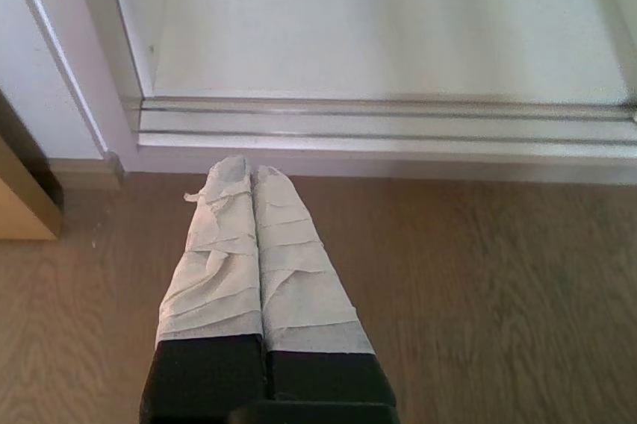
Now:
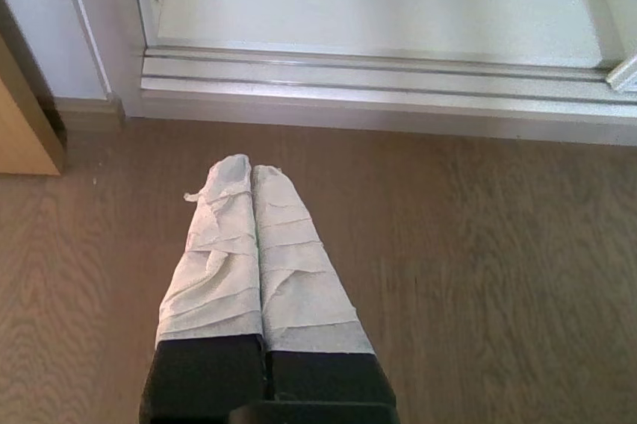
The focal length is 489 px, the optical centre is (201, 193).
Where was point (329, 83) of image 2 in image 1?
[337, 132]
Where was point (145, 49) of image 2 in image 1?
[142, 101]
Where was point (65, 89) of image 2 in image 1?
[58, 151]
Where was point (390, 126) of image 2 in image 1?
[402, 173]
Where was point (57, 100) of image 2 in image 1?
[51, 161]
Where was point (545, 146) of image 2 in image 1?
[569, 188]
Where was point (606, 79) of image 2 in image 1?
[633, 118]
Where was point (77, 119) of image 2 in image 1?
[73, 178]
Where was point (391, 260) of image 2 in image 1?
[410, 322]
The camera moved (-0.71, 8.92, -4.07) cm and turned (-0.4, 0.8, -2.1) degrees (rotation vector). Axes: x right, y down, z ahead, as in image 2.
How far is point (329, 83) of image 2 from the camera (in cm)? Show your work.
Match in image 1: (337, 132)
Lens distortion: small
Without the rotation = (337, 132) rotated by (0.4, -0.8, 2.1) degrees = (332, 134)
Disparity in y = 134 - 83 = 51 px
Pixels from centre = 134 - 193 = -59 px
Depth = (focal length * move down - pixels from centre * move ahead) / disparity = (489 * 8.92 - (-59) * (-4.07)) / 51 = (4361.88 - 240.13) / 51 = 4121.75 / 51 = 80.8 cm
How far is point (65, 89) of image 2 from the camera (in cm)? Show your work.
Match in image 1: (58, 151)
Lens distortion: small
Without the rotation = (58, 151) rotated by (0.4, -0.8, 2.1) degrees = (52, 142)
Disparity in y = 142 - 89 = 53 px
Pixels from centre = 142 - 193 = -51 px
Depth = (focal length * move down - pixels from centre * move ahead) / disparity = (489 * 8.92 - (-51) * (-4.07)) / 53 = (4361.88 - 207.57) / 53 = 4154.31 / 53 = 78.4 cm
